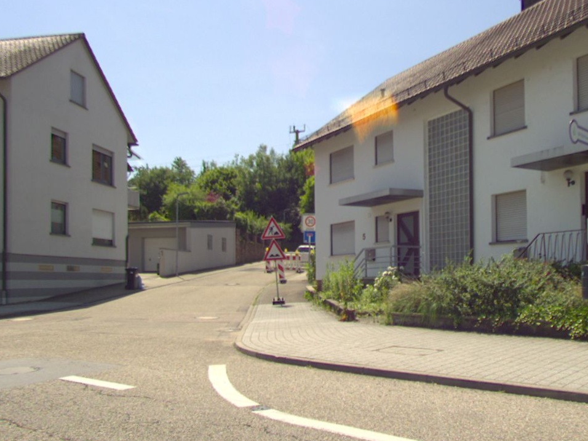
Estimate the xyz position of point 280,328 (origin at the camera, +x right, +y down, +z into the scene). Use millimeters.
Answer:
(-302, 2431, 14153)

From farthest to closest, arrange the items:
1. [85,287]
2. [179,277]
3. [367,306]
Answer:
[179,277] > [85,287] > [367,306]

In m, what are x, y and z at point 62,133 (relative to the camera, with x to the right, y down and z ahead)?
(-9.20, -3.32, 25.36)

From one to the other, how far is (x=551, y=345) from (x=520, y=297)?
1762 millimetres

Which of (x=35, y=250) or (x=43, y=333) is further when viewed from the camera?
(x=35, y=250)

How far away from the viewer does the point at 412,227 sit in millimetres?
19366

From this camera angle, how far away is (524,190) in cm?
1518

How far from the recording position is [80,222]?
26.2m

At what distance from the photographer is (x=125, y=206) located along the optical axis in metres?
30.1

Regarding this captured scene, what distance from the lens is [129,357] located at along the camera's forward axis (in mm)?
10621

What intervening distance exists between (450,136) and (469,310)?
777 cm

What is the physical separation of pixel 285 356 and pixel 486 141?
31.7ft

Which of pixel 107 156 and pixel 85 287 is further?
pixel 107 156

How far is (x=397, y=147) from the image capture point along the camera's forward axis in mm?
20147

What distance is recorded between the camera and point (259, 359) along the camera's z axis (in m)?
9.63

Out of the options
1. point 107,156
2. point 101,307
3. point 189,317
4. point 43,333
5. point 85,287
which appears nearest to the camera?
point 43,333

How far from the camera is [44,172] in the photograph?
945 inches

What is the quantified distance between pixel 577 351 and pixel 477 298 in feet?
8.89

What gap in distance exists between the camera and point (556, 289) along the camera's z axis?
11843 mm

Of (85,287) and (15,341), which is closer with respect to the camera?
(15,341)

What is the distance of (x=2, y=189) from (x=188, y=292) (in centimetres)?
866

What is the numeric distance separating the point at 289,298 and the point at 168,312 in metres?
5.52

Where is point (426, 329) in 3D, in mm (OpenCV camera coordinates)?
(2708, 2171, 12256)
